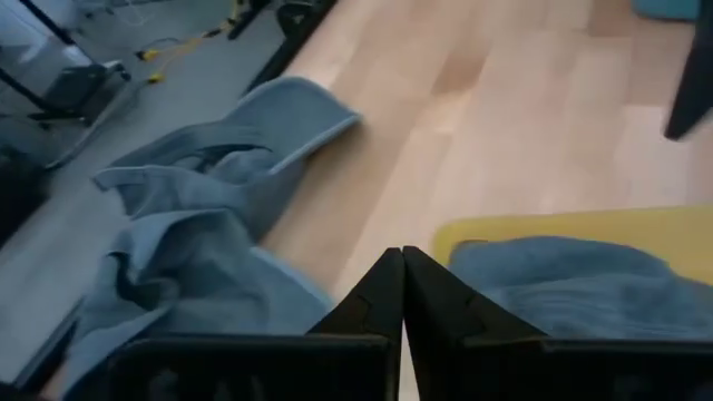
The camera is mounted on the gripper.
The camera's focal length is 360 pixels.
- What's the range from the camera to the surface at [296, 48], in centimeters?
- roughly 57 centimeters
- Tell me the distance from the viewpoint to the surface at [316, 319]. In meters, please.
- roughly 0.27 meters
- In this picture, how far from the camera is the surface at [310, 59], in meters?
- roughly 0.55 meters
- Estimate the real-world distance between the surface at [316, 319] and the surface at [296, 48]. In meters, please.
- roughly 0.45 meters
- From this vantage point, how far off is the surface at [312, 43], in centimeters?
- roughly 57 centimeters
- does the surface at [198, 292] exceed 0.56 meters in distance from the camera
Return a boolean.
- false
